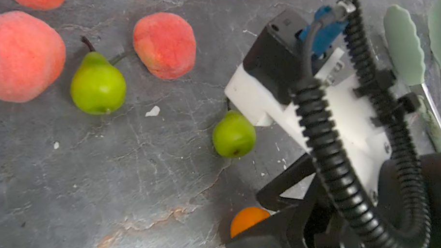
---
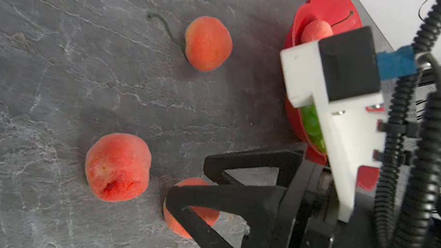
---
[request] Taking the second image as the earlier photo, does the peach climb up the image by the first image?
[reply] yes
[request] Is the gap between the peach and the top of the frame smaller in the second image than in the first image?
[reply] no
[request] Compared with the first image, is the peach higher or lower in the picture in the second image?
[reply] lower
